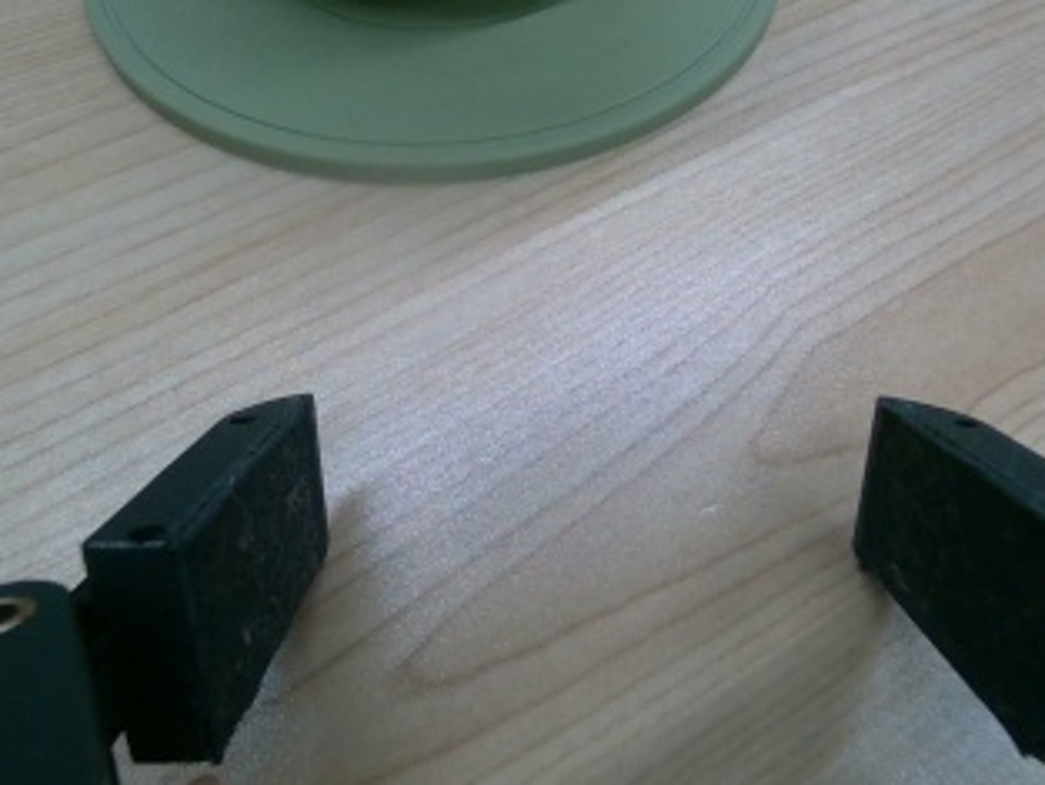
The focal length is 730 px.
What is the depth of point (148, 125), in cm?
14.2
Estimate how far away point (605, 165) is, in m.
0.137
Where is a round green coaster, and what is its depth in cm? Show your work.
Pixel: (388, 91)
Edges: (135, 90), (716, 90)
Size in the image = 716 - 135 = 581 px
True size ~ 11.5 cm
Distance = focal length * true size / size in the image = 730 * 11.5 / 581 = 14.4 cm
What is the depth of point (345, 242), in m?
0.128
